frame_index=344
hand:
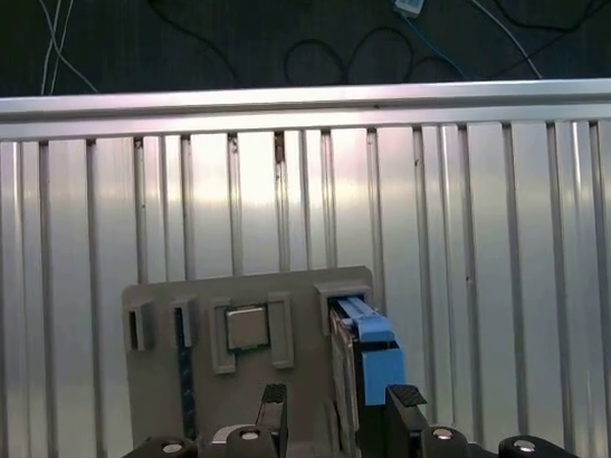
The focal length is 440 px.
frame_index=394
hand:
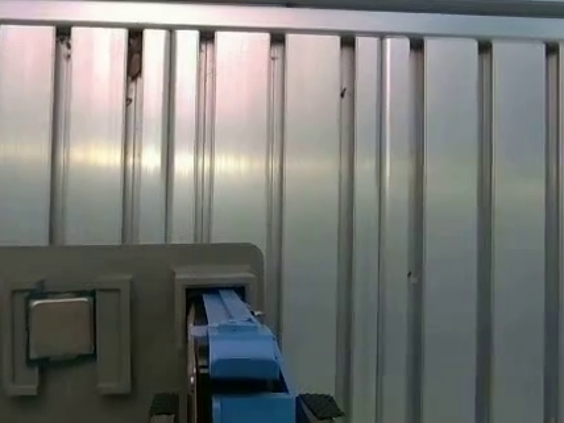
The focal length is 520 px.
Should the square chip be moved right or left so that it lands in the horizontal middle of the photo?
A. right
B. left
A
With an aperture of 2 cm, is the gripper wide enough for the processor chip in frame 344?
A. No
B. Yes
A
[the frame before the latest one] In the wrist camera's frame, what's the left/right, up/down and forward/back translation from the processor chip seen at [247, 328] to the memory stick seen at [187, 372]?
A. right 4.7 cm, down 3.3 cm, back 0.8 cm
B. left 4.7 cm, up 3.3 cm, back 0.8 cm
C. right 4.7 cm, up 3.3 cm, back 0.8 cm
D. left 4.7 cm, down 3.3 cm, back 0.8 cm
D
